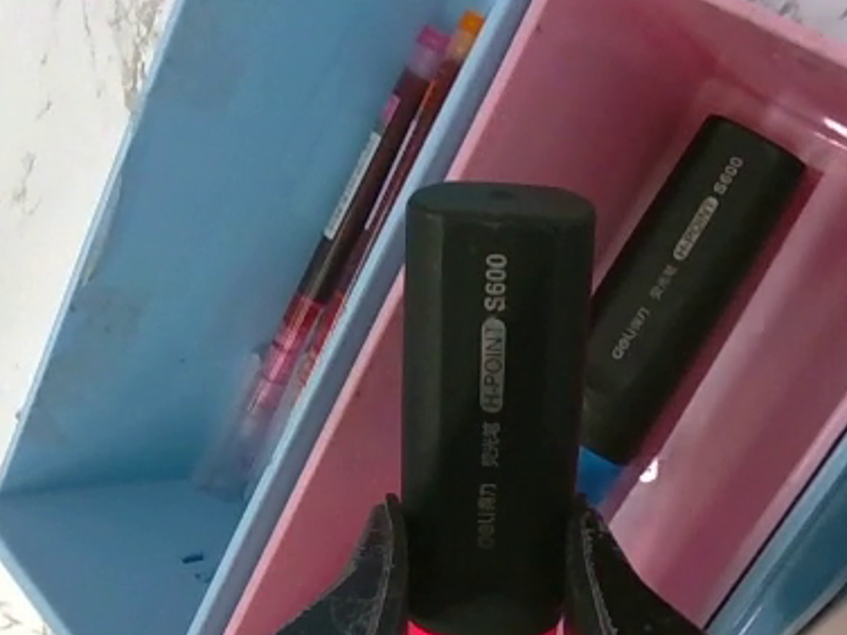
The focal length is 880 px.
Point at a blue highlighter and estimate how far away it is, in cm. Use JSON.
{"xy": [710, 221], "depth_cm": 17.8}
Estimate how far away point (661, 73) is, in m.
0.172
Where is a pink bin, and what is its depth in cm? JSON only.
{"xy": [631, 48], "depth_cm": 15.7}
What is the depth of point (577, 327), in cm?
12.0
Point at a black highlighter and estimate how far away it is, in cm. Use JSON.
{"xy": [501, 255], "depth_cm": 11.2}
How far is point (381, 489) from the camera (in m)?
0.188
